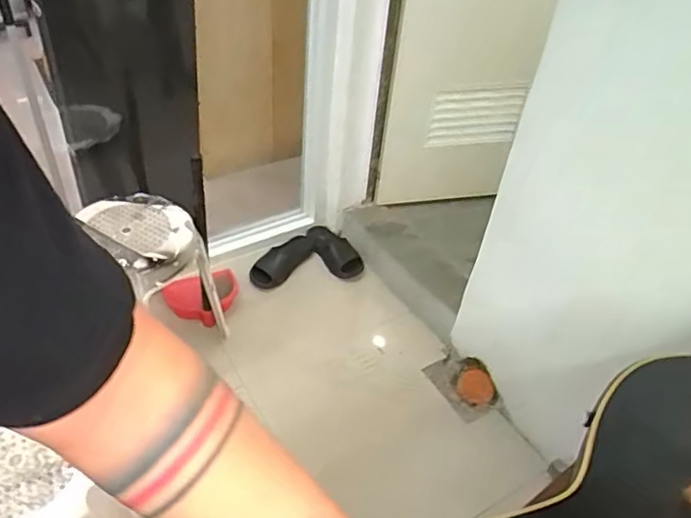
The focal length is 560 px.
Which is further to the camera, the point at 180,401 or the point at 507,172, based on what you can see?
the point at 507,172

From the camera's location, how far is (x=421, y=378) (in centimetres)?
156.2

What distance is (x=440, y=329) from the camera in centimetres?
165.1

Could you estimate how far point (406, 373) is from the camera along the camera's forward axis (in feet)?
5.165

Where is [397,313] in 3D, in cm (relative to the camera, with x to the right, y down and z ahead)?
(15.7, 16.8, 173.7)

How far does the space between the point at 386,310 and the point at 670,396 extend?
1.115 m

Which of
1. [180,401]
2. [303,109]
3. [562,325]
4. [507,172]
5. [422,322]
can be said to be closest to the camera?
[180,401]

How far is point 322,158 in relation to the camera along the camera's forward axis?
2.140m

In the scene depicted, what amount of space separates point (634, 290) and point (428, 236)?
710 millimetres

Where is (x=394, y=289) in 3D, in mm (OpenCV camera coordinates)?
(152, 96, 1777)

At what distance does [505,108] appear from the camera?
168.7cm

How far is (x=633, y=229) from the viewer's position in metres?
1.147

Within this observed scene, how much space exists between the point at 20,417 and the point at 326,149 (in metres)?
1.916

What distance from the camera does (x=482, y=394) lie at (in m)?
1.540

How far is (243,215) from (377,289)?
637 millimetres

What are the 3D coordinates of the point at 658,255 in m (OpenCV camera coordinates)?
(0.591, -0.006, 1.105)

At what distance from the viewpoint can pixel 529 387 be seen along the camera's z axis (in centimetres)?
138.8

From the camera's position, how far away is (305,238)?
1.928 meters

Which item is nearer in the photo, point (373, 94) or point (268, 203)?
point (373, 94)

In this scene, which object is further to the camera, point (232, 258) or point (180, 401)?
point (232, 258)

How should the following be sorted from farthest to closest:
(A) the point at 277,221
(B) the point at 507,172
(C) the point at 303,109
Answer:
(C) the point at 303,109
(A) the point at 277,221
(B) the point at 507,172

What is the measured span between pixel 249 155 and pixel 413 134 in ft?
2.616

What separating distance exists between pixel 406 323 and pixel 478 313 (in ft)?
0.749
